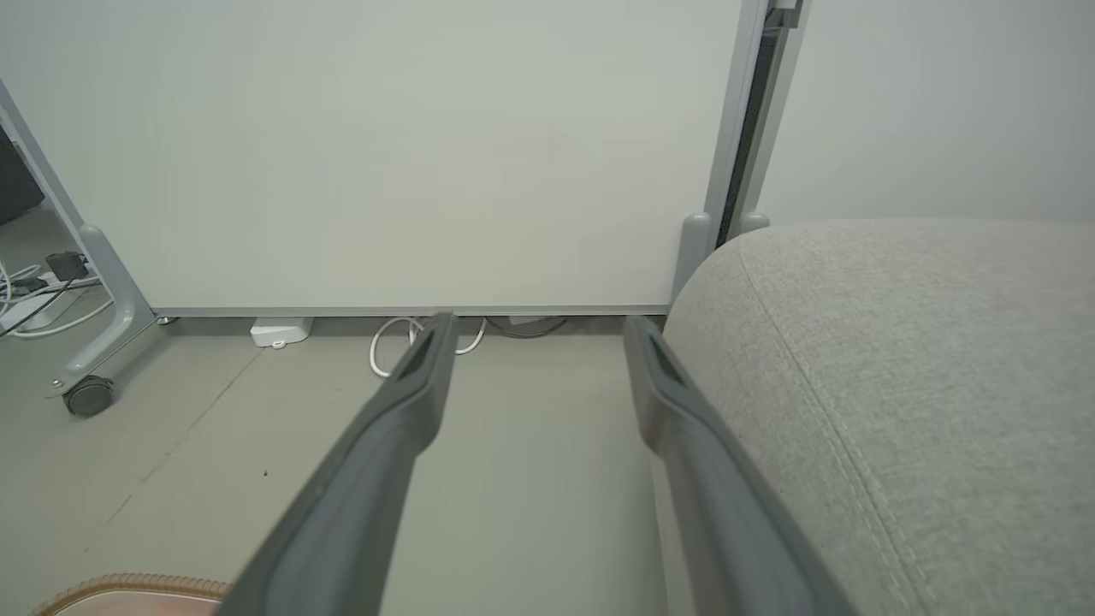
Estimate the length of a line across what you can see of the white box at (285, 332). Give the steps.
Actual span ~ 9.8 cm
Edge pixels: (251, 334), (309, 332)
Span in the image = sqrt((309 - 251)**2 + (334 - 332)**2) = 58 px
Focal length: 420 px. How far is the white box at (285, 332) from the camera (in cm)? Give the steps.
Depth = focal length * actual span / span in the image = 420 * 9.8 / 58 = 71.0 cm
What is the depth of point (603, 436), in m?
0.580
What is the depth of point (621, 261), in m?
0.643
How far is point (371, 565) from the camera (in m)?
0.062
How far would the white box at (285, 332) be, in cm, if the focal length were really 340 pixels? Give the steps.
Depth = focal length * actual span / span in the image = 340 * 9.8 / 58 = 57.4 cm
